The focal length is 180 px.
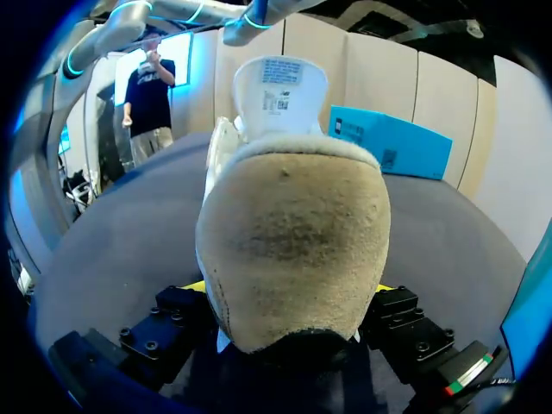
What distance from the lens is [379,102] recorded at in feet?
4.90

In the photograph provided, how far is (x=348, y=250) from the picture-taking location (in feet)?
0.18

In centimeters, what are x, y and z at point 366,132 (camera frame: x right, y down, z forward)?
(19.9, -20.1, 39.5)

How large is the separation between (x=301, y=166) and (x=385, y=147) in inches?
15.63

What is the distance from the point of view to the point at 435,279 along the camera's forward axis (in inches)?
5.43

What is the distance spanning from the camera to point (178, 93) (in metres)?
1.42

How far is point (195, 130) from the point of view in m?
1.75

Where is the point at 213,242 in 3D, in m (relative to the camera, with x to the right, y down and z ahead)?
(-0.025, 0.010, 0.057)

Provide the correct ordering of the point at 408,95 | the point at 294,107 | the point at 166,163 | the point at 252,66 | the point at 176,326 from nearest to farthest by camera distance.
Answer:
the point at 176,326 → the point at 252,66 → the point at 294,107 → the point at 166,163 → the point at 408,95

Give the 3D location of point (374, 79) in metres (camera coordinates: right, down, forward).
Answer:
(0.913, -1.394, 1.372)

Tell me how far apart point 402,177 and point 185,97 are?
214.7 cm

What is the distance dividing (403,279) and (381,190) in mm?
140

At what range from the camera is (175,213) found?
214 millimetres

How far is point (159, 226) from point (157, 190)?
12.4 centimetres

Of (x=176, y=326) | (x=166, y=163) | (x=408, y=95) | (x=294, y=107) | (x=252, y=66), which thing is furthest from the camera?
(x=408, y=95)

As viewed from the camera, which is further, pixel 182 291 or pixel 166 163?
pixel 166 163

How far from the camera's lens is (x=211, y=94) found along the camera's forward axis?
1.55 m

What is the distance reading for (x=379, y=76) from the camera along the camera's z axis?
133.1cm

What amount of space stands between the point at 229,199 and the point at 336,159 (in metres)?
0.04

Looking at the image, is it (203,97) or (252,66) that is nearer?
(252,66)

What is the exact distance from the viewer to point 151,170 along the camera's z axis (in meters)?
0.35

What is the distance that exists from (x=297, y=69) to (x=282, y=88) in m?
0.02

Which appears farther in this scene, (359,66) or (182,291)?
(359,66)
